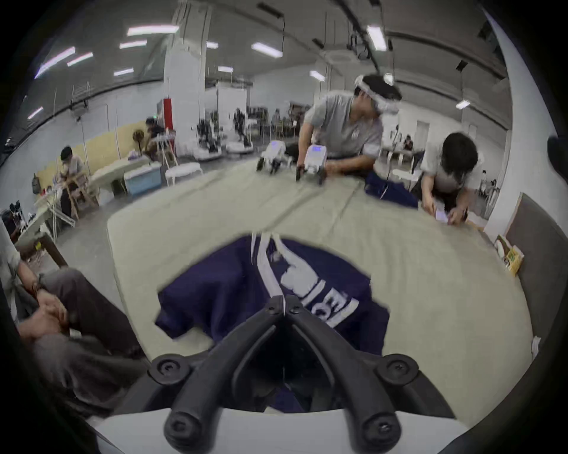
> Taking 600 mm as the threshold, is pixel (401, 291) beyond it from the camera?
nope
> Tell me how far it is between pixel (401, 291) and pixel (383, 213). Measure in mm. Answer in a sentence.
The Euclidean distance from pixel (401, 291) to pixel (383, 213) measures 368 mm.
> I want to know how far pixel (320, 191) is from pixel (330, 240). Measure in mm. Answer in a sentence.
The real-world distance between pixel (320, 191) and pixel (330, 240) is approximately 336 mm.
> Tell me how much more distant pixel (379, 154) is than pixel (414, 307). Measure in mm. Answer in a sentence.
Pixel (379, 154) sits deeper in the scene than pixel (414, 307), by 614 mm.
